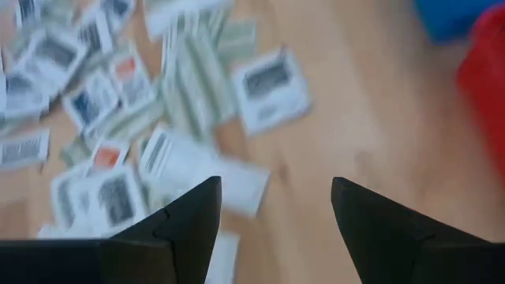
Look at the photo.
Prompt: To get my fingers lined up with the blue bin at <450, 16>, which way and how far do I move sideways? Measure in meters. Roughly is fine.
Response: right 0.10 meters

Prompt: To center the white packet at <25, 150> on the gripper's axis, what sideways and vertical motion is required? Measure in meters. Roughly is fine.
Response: left 0.24 meters, then down 0.04 meters

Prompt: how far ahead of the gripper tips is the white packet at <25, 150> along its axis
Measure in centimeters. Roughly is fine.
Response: 14 centimeters

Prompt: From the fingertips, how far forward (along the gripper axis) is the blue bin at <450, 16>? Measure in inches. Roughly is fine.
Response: 3 inches

